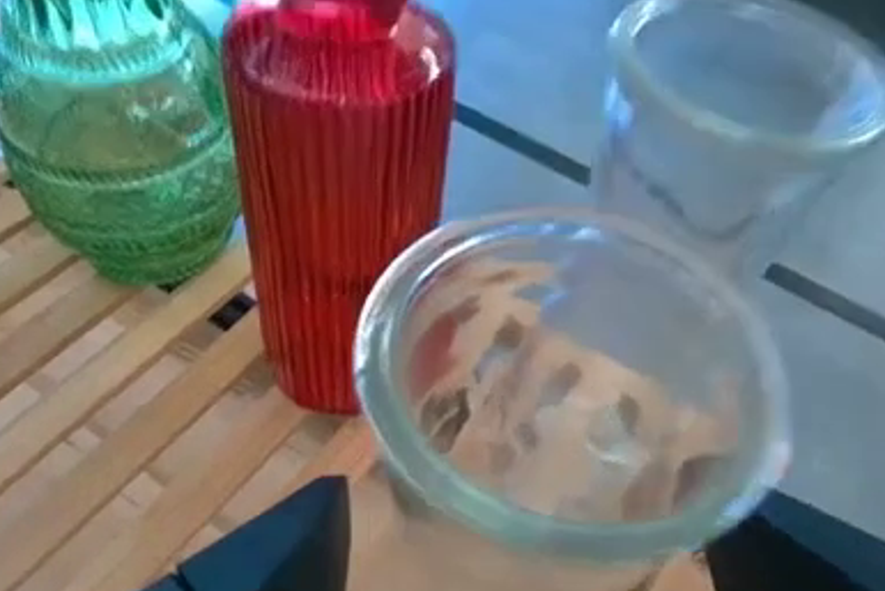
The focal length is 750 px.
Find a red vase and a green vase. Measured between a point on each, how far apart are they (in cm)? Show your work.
Red vase: pixel (339, 54), depth ≈ 14.9 cm
Green vase: pixel (104, 58), depth ≈ 19.4 cm
Gap across the image ≈ 7.1 cm
Depth gap = 19.4 − 14.9 = 4.5 cm
Distance = √(gap across the image² + depth gap²) = √(7.1² + 4.5²) = 8.4 cm
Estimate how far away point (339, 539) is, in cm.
9.5
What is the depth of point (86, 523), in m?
0.212
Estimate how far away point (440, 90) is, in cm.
16.0
